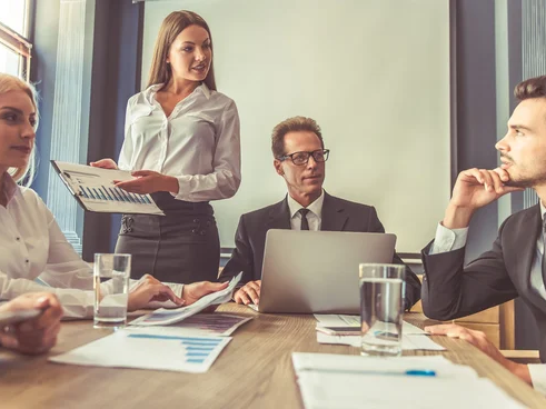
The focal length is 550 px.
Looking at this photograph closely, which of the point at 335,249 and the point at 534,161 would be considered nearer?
the point at 335,249

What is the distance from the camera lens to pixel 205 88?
2053mm

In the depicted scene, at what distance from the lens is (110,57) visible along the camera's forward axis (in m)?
3.25

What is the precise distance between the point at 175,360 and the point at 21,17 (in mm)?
2869

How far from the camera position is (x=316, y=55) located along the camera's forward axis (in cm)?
314

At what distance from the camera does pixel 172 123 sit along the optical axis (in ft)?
6.69

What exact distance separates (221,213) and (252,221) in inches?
40.9

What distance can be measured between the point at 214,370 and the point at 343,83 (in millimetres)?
2606

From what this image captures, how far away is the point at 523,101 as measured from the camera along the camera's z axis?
172 centimetres

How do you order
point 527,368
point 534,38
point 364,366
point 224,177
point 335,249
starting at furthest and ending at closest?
point 534,38, point 224,177, point 335,249, point 527,368, point 364,366

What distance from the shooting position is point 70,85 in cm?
304

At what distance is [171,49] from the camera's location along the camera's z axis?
2035mm

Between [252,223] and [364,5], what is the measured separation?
66.0 inches

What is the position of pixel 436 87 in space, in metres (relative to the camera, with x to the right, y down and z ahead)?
(0.90, -0.65, 3.03)

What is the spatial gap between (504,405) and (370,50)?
278 cm

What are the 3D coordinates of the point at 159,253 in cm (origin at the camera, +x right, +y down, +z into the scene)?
(-41, 18, 197)

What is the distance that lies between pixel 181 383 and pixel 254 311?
74cm

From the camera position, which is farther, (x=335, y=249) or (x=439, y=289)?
(x=439, y=289)

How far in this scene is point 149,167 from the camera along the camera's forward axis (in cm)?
209

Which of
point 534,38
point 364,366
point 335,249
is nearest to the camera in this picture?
point 364,366

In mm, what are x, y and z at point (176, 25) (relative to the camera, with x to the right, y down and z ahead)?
(-358, -663, 2008)

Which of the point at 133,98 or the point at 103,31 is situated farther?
the point at 103,31

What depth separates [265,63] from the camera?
125 inches
